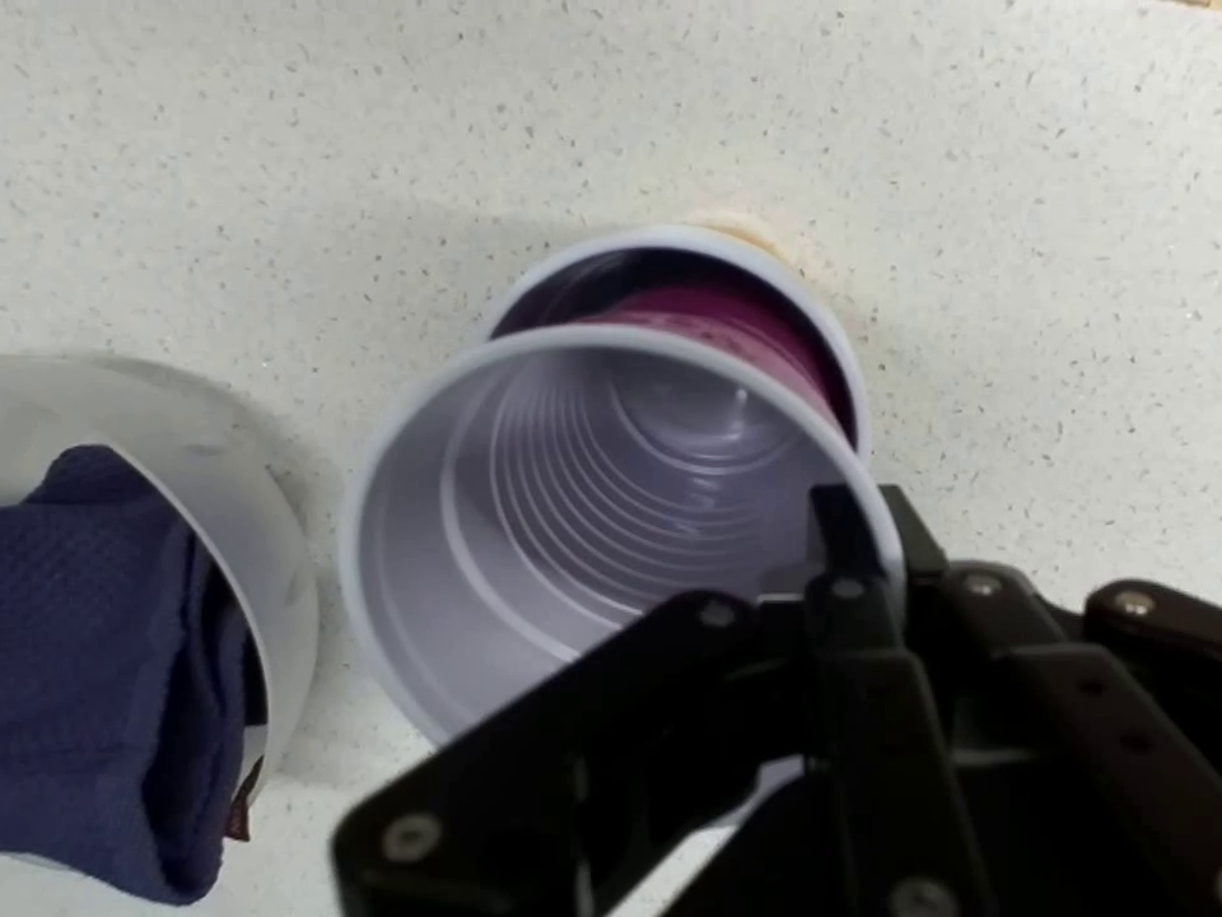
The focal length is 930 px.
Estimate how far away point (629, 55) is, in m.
0.305
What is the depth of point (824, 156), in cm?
30.6
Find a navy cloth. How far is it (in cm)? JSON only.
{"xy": [57, 641], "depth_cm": 32.4}
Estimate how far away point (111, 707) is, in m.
0.317
